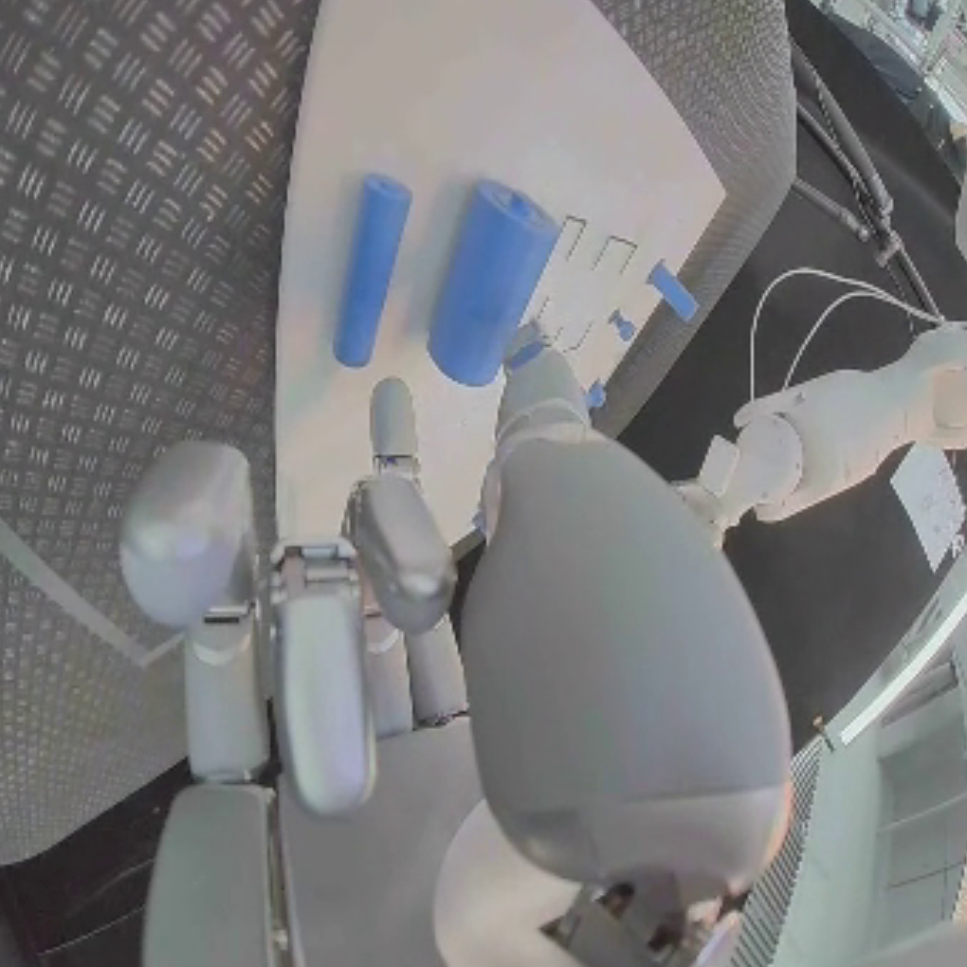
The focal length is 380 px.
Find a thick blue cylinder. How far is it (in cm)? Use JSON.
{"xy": [490, 285], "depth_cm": 12.9}
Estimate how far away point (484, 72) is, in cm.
9.1
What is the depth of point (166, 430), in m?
0.107
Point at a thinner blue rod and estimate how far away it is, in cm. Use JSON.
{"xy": [371, 268], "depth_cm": 10.2}
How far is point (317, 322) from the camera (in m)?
0.119
